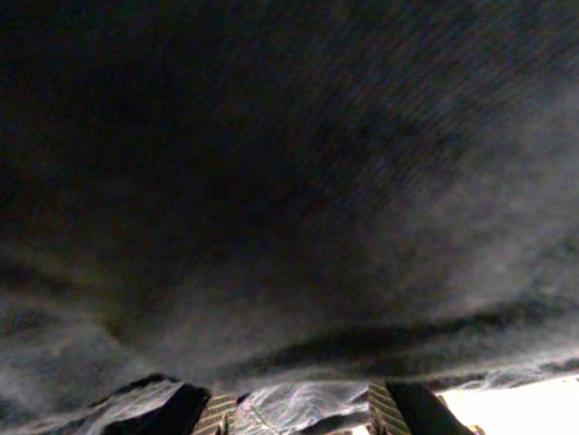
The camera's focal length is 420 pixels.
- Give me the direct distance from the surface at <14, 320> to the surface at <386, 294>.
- around 0.061 m
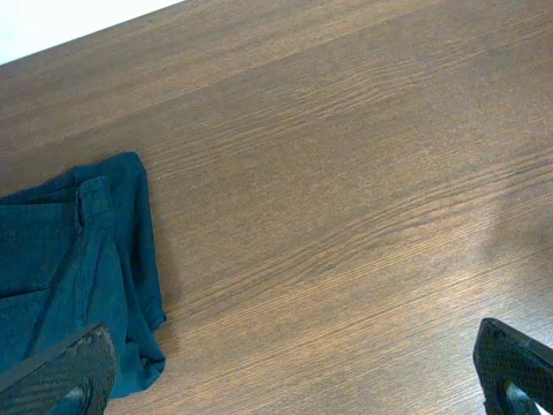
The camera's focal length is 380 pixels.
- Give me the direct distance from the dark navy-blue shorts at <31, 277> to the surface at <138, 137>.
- around 0.196 m
